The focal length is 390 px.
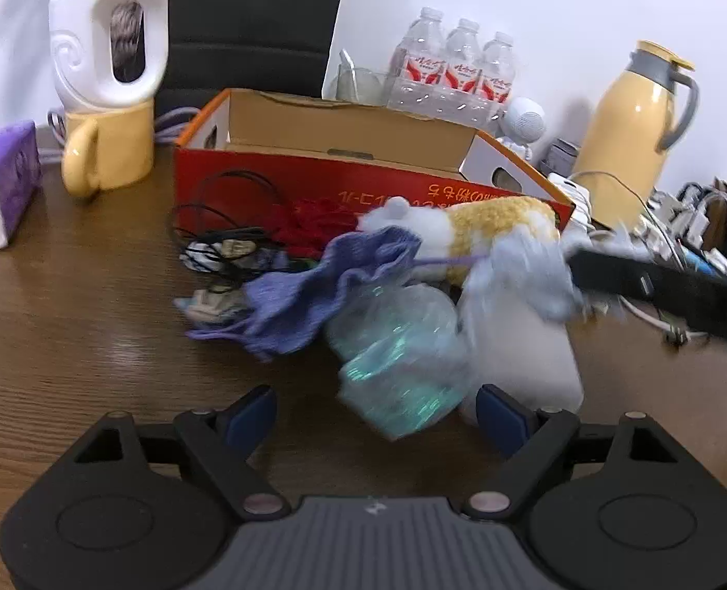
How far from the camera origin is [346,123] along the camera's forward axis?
0.437 m

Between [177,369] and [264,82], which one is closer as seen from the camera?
[177,369]

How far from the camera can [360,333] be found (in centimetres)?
15.5

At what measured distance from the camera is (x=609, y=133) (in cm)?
45.1

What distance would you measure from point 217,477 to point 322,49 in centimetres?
47.2

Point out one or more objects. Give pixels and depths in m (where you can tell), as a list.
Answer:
- yellow mug (104,155): 0.275 m
- yellow thermos (633,119): 0.411 m
- purple knit cloth (317,295): 0.146 m
- clear blue-green plastic bag (400,357)
- frosted plastic container (525,347)
- open red cardboard box (327,181): 0.256 m

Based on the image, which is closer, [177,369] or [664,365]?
[177,369]

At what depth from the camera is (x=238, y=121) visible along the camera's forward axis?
1.350 ft

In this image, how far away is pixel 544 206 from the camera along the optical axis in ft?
0.685

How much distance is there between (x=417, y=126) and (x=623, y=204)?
0.331 meters

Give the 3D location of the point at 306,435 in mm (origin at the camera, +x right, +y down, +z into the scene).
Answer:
(-26, 64, 167)

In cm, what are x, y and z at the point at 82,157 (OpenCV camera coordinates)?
(-22.8, -11.0, 23.8)

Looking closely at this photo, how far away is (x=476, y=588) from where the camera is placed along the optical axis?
0.039m

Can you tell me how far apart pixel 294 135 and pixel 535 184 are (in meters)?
0.281

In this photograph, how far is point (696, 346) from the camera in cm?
30.2

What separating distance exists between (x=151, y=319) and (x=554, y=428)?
8.06 inches

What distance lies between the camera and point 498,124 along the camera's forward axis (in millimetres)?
568

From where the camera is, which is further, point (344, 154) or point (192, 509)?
point (344, 154)
